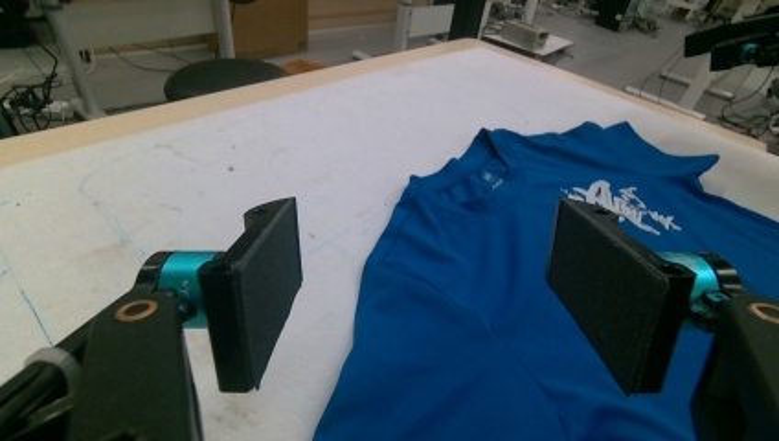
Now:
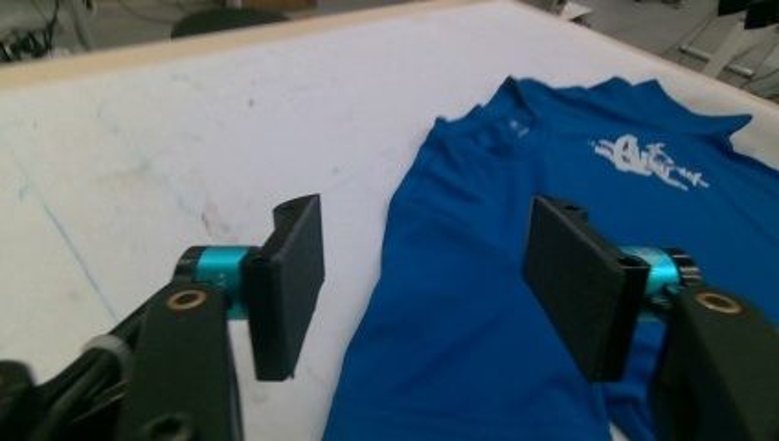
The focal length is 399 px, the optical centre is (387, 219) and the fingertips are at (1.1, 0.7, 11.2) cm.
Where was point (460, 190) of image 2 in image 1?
[433, 250]
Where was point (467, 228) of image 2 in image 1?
[439, 292]
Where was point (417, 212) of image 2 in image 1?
[390, 277]
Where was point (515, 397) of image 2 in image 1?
out of view
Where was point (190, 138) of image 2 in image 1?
[169, 210]
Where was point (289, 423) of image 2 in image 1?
out of view
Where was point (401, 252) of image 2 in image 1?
[374, 320]
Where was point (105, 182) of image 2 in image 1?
[83, 262]
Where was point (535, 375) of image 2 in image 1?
out of view
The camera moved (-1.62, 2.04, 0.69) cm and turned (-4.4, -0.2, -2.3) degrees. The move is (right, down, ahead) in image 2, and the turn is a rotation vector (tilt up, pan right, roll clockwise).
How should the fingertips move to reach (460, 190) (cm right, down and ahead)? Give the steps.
Match in image 1: (433, 250)
Lens distortion: small
Without the rotation = (433, 250) rotated by (4.4, 0.2, 2.3) degrees = (434, 221)
Shift in y = 221 - 190 = 31 px
Pixels from centre = 221 - 219 = 2 px
Depth = (focal length * move down - pixels from centre * move ahead) / shift = (399 * 2.04 - 2 * 0.69) / 31 = (813.96 - 1.38) / 31 = 812.58 / 31 = 26.2 cm
Right of the camera = (x - centre x) * depth / focal length = (460 - 387) * 26.2 / 399 = 4.8 cm
Down from the camera = (y - centre y) * depth / focal length = (190 - 219) * 26.2 / 399 = -1.9 cm
Offset = (right, down, depth) - fingertips = (4.8, -1.9, 26.2) - (1.1, 0.7, 11.2) = (3.7, -2.6, 15.0) cm
Would closing now pinch that exact spot? no
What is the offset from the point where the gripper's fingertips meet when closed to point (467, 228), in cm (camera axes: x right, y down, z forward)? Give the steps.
Match in image 1: (439, 292)
Lens distortion: small
Without the rotation = (439, 292) rotated by (4.4, 0.2, 2.3) degrees = (437, 263)
Shift in y = 263 - 228 = 35 px
Pixels from centre = 263 - 219 = 44 px
Depth = (focal length * move down - pixels from centre * move ahead) / shift = (399 * 2.04 - 44 * 0.69) / 35 = (813.96 - 30.36) / 35 = 783.6 / 35 = 22.4 cm
Right of the camera = (x - centre x) * depth / focal length = (467 - 387) * 22.4 / 399 = 4.5 cm
Down from the camera = (y - centre y) * depth / focal length = (228 - 219) * 22.4 / 399 = 0.5 cm
Offset = (right, down, depth) - fingertips = (4.5, 0.5, 22.4) - (1.1, 0.7, 11.2) = (3.4, -0.2, 11.2) cm
Would closing now pinch that exact spot? no
